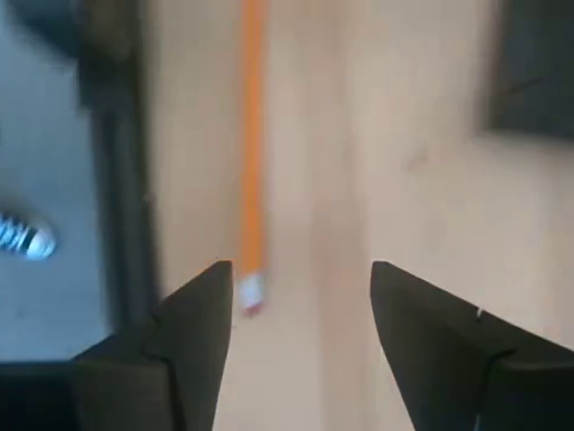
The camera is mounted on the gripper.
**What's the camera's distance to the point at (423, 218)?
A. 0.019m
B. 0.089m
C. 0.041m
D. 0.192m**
D

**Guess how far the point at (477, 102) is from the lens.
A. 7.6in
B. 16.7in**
A

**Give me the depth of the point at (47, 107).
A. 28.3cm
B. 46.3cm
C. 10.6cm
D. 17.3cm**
D

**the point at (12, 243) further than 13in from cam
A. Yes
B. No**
B

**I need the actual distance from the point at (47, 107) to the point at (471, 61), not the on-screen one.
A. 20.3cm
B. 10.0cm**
A

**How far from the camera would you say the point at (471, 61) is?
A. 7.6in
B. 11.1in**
A

